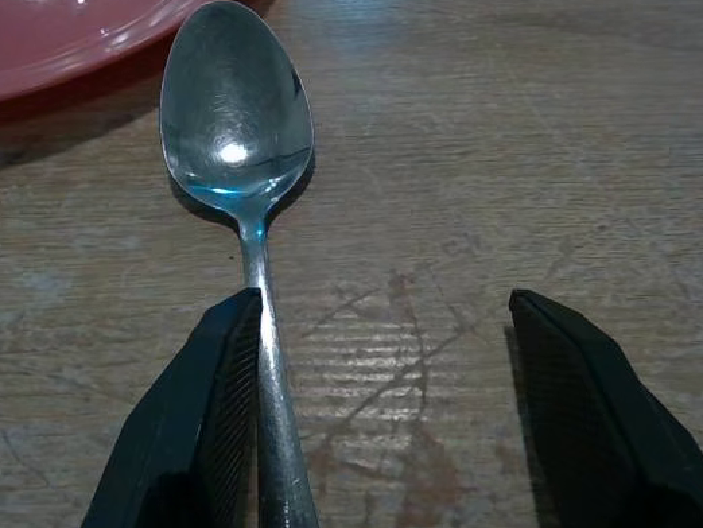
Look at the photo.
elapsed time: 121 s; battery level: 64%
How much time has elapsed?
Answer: The elapsed time is 121 s.
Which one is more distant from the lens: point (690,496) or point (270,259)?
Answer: Point (270,259).
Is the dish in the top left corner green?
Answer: No, it's pinkish red.
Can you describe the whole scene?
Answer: A shiny spoon lies on a scratched, wood-grain tabletop, with the edge of a reddish dish in the top left corner. Two dark gripper fingers with ridged inner faces reach in from the bottom, and the left one is right by the spoon's handle.
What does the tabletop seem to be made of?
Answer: It seems to be made of wood, or something with a wood-grain finish.
